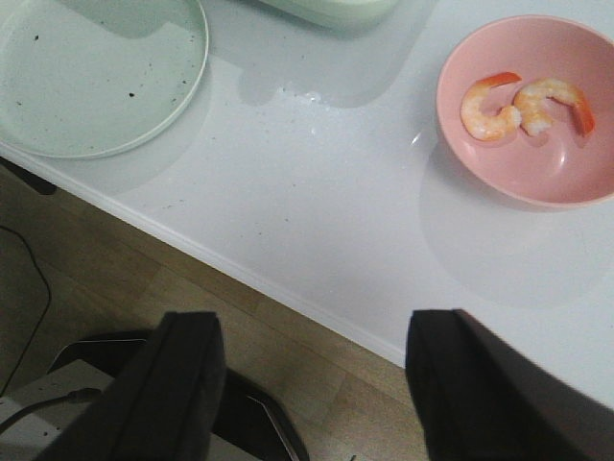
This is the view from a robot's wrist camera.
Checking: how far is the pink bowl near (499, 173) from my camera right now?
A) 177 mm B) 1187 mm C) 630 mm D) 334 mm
D) 334 mm
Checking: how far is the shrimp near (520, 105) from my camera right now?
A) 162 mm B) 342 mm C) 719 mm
B) 342 mm
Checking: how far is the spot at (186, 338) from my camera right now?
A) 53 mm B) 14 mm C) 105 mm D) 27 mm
C) 105 mm
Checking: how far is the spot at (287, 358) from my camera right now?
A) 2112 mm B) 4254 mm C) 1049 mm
C) 1049 mm
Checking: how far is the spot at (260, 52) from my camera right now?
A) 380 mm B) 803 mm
A) 380 mm
